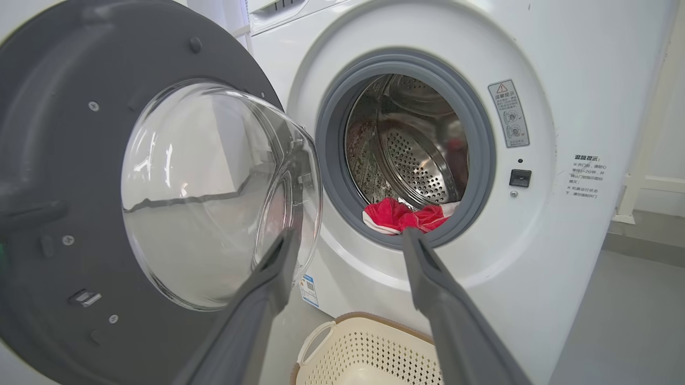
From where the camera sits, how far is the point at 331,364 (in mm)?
510

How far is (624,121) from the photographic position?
0.766 feet

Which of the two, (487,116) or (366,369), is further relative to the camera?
(366,369)

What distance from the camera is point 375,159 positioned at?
0.773 m

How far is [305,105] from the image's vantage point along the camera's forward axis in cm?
50.4

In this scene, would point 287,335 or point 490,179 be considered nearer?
point 490,179

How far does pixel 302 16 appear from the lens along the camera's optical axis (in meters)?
0.430

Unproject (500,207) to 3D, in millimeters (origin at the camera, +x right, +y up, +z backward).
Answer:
(214, -22, -349)

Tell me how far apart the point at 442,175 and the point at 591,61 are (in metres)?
0.518

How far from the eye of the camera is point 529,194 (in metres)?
0.321

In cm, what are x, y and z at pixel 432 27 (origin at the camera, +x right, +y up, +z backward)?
(11.5, 20.4, -32.1)

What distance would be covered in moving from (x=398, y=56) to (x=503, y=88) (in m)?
0.141

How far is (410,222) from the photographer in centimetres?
47.0

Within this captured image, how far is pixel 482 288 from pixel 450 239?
0.270 feet

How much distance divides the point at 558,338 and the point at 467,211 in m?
0.203

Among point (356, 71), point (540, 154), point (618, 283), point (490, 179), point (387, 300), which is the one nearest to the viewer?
point (540, 154)

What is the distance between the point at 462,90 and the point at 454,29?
7.1 cm

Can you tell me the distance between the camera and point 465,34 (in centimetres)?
30.2

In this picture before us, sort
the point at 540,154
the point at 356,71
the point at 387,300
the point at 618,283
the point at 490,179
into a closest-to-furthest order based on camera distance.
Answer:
the point at 540,154 < the point at 490,179 < the point at 356,71 < the point at 387,300 < the point at 618,283

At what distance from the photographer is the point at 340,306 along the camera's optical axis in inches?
25.19

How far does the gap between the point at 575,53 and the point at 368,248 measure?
0.421 metres

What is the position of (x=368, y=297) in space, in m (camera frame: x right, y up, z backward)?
(0.059, -0.224, -0.556)
